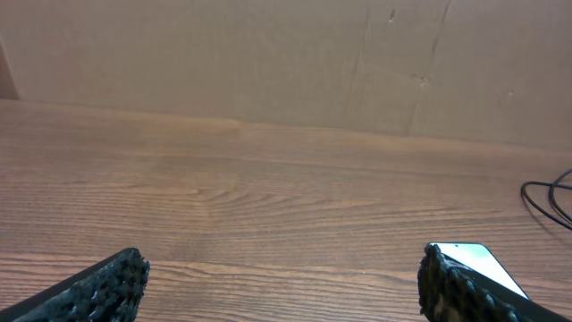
fingers to the phone forward along the gripper's axis: 18 cm
the phone left/right of gripper: right
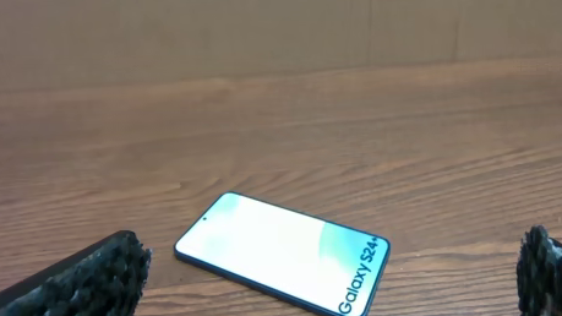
fingers to the phone forward along the gripper's axis: 15 cm
the phone left/right of gripper: left
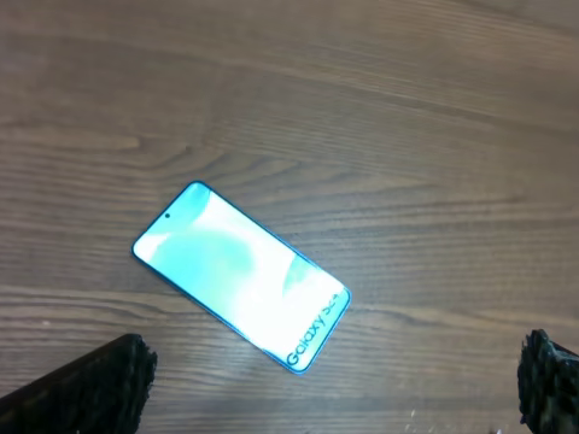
fingers to the phone forward along the gripper's axis: 18 cm
the phone left/right of gripper: left
